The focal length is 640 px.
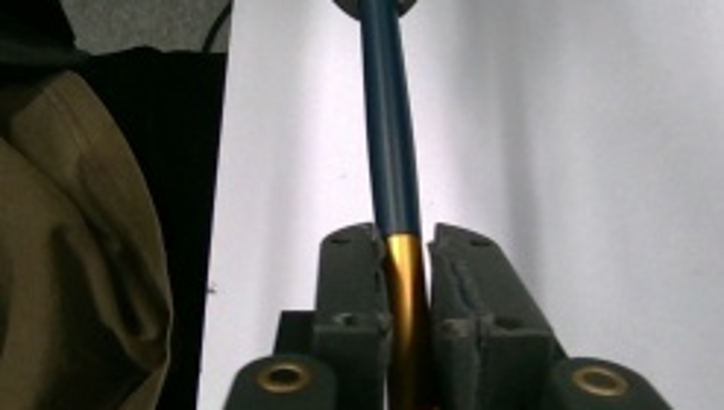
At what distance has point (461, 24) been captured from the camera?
249mm

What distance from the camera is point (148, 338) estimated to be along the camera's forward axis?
12.75 inches

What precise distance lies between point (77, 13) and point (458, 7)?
1.166 meters

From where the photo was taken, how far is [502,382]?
2.79 inches

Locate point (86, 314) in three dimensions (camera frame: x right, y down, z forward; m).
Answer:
(-0.136, 0.054, 0.307)

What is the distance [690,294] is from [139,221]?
10.28 inches

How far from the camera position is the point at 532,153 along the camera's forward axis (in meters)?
0.222

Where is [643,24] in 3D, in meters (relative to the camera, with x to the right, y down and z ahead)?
(0.103, -0.066, 0.239)

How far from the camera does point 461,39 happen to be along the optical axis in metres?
0.246

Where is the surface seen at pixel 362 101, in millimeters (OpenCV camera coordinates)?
(0, -39, 240)

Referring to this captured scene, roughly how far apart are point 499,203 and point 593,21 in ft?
0.273

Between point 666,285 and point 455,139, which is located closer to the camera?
point 666,285

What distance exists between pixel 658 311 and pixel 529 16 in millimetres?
120

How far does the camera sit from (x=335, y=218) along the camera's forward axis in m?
0.220

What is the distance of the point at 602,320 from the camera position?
0.195 metres

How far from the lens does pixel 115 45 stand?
117.3cm

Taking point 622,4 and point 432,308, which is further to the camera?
point 622,4

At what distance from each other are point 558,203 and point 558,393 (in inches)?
6.13

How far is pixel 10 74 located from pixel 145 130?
9.1cm

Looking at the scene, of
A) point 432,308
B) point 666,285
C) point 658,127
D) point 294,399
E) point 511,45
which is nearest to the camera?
point 294,399

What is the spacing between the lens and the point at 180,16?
1.183 meters

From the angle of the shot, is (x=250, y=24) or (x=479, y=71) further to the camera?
(x=250, y=24)

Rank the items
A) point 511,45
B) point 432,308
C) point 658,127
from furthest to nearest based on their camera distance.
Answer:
point 511,45
point 658,127
point 432,308
